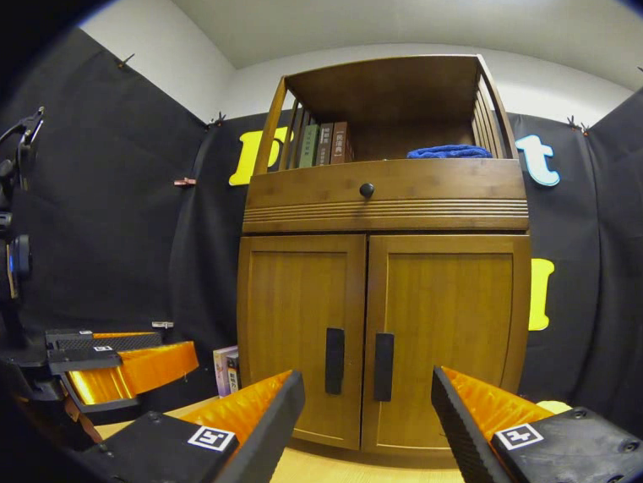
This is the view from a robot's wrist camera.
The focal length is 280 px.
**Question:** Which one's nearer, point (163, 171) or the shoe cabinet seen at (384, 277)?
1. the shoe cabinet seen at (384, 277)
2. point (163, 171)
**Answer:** 1

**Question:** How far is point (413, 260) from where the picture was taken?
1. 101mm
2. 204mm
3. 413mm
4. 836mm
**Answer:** 3

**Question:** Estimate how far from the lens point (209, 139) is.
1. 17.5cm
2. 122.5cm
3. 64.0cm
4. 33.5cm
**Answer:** 2

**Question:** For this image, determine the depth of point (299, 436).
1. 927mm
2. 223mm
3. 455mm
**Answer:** 3

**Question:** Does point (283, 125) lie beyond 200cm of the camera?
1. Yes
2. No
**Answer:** 2

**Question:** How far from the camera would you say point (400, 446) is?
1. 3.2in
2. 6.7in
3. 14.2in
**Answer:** 3

